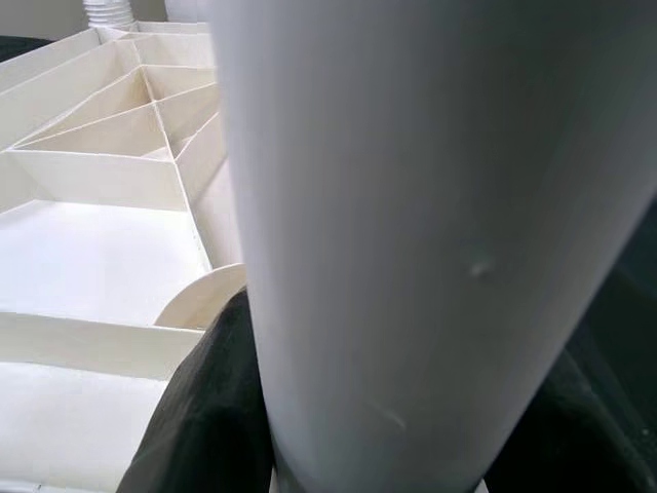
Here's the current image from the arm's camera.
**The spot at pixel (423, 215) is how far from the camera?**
47 millimetres

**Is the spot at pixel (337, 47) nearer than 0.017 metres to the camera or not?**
no

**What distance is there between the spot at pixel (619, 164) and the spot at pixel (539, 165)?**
10 millimetres

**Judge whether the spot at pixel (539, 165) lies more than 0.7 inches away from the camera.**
yes

